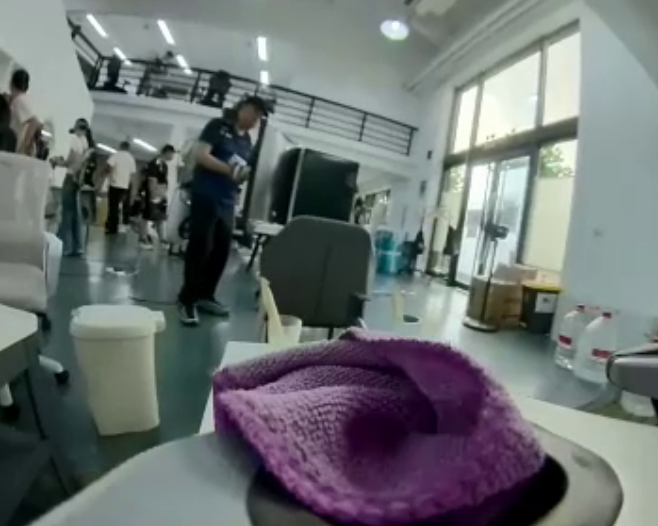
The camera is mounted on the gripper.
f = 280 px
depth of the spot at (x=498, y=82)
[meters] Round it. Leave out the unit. 4.10
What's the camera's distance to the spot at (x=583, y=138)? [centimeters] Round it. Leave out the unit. 217
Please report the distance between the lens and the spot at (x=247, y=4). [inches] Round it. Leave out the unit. 202
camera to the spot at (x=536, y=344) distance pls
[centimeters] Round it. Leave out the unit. 223
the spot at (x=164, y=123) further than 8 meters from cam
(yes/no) No
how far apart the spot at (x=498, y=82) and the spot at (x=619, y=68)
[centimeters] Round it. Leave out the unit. 281
